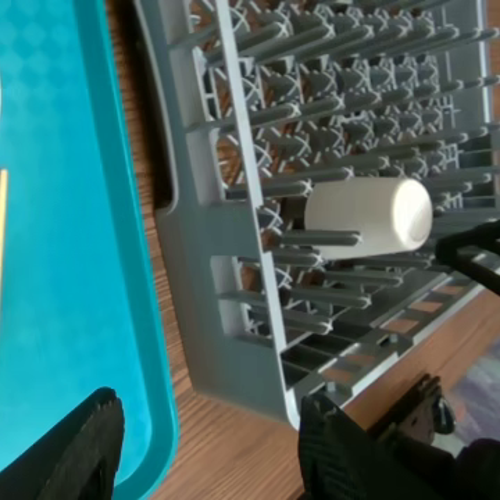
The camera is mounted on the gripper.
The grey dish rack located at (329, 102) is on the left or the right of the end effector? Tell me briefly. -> It's right for the grey dish rack.
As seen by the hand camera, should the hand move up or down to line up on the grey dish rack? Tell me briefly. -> Direction: up.
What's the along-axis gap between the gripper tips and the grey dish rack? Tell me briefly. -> Roughly 279 mm ahead of the tips.
